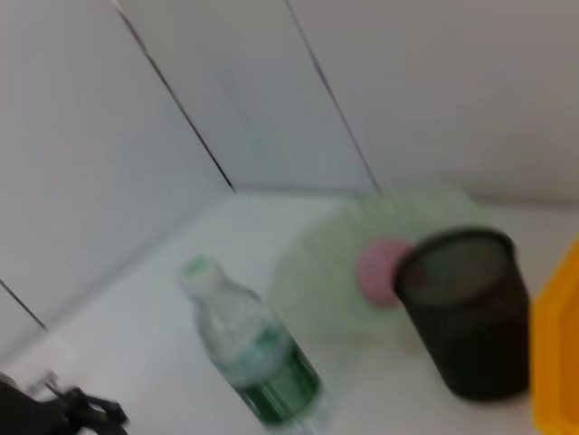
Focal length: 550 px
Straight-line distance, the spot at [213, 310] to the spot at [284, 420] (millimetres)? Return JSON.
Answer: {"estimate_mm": 106}
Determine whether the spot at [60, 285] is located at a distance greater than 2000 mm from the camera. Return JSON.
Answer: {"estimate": false}
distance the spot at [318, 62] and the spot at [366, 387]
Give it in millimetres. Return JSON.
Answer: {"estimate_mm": 384}
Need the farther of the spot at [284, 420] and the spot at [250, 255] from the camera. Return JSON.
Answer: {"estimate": "spot at [250, 255]"}
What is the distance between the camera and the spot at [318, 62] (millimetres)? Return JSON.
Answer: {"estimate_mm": 650}
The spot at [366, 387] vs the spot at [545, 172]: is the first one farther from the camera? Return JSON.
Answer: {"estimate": false}
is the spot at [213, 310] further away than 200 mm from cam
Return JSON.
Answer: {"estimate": true}
